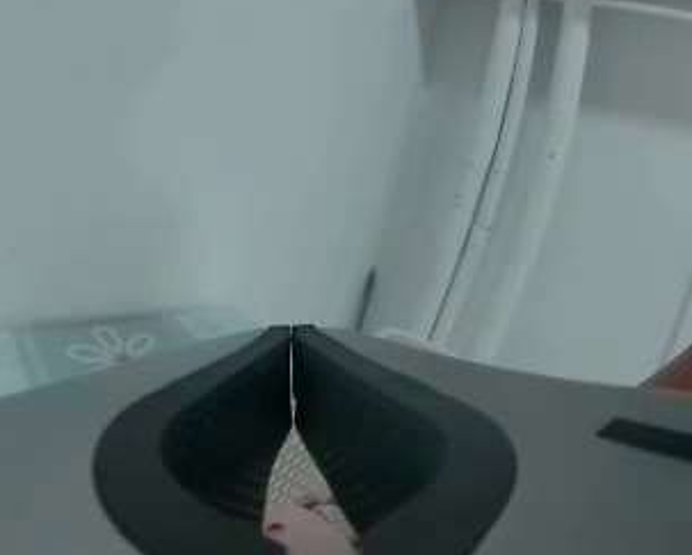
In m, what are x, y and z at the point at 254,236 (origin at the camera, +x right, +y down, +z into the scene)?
(-0.201, -0.086, 0.751)

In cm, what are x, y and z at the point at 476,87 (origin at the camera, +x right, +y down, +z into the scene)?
(50.8, -66.2, 112.1)

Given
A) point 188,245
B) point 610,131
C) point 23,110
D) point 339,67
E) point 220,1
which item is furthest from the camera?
point 610,131

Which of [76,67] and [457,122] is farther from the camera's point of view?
[457,122]

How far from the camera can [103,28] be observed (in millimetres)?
300

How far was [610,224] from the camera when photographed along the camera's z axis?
0.994 metres

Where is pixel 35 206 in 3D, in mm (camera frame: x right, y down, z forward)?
(-413, -65, 350)

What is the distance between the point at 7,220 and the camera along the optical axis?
1.070ft

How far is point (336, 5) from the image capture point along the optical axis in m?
0.633

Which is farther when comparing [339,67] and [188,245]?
[339,67]

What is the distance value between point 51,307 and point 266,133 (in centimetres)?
50.4

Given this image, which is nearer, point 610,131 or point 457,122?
point 610,131

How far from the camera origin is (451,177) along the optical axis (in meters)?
1.226

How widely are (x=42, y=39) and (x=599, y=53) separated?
4.882 ft

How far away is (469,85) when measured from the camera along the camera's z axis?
3.706ft

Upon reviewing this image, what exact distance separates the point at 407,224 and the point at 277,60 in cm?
86.7

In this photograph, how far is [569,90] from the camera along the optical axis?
80.1 centimetres

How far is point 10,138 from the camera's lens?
0.281m

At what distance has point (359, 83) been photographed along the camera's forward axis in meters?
0.837

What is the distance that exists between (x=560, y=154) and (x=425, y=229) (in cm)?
55.6

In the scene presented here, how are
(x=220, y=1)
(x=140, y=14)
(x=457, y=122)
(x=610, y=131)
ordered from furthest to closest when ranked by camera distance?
(x=457, y=122), (x=610, y=131), (x=220, y=1), (x=140, y=14)

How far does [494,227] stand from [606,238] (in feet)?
1.302

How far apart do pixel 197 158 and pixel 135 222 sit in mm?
154
